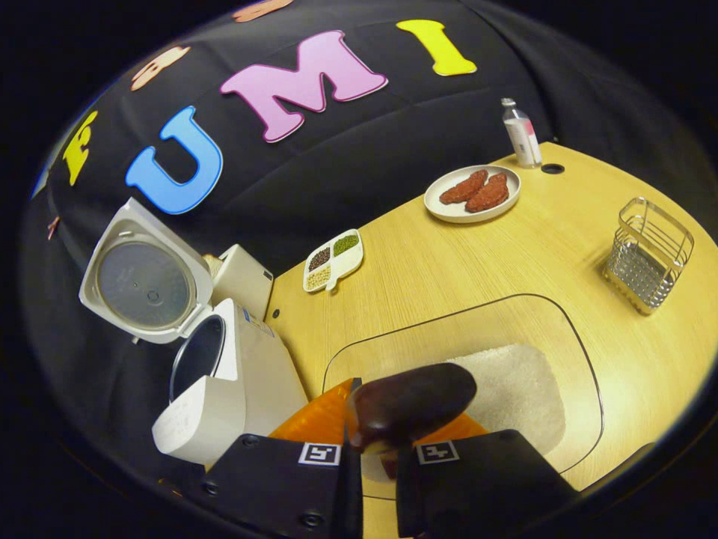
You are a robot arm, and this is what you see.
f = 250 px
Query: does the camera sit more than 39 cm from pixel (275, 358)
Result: No.
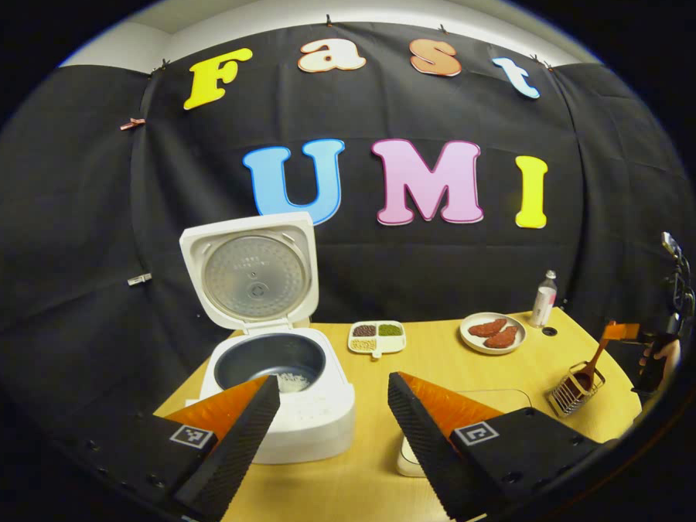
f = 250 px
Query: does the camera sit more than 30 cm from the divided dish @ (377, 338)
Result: Yes.
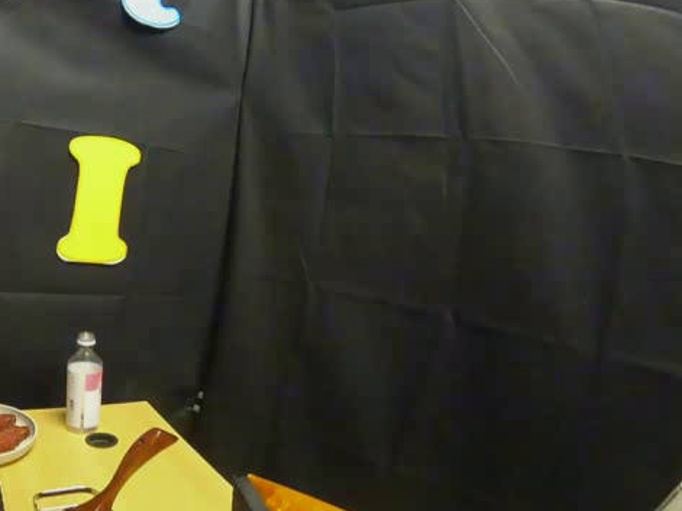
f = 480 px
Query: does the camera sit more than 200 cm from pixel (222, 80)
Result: No.
